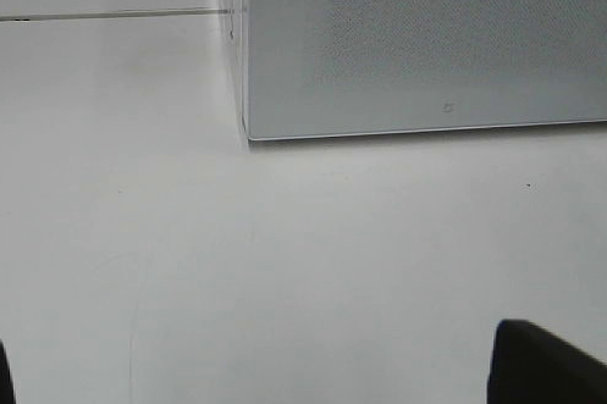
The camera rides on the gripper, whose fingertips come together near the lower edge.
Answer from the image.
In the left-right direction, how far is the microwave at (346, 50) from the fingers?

7.8 centimeters to the right

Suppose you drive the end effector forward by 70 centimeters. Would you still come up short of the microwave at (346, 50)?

No

